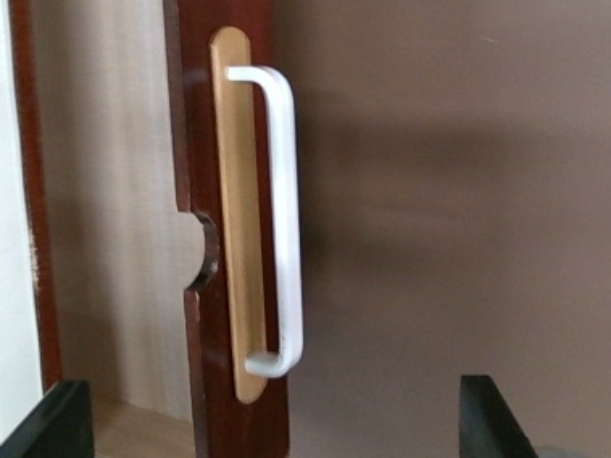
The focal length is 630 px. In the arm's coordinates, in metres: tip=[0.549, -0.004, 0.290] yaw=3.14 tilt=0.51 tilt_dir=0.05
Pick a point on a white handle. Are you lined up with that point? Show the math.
White handle: at (268, 365)
Where the gripper would land: (512, 160)
Gap right in the image: about -0.100 m
Gap up in the image: about -0.101 m
Image right, in the arm's axes = (cos(yaw), sin(yaw)) = (cos(3.14), sin(3.14)) = (-1.000, 0.002)
Image up, in the arm's axes = (-sin(yaw), cos(yaw)) = (-0.002, -1.000)
Move = gap right * image right + gap up * image up = -0.100 * (-1.000, 0.002) + (-0.101) * (-0.002, -1.000) = (0.100, 0.101) m
New position = tip + move = (0.549, -0.004) + (0.100, 0.101) = (0.649, 0.097) m
Length of the move = sqrt(0.100^2 + 0.101^2) = 0.142 m
Lined up (within 0.02 m)? 0.142 >= 0.02, so no
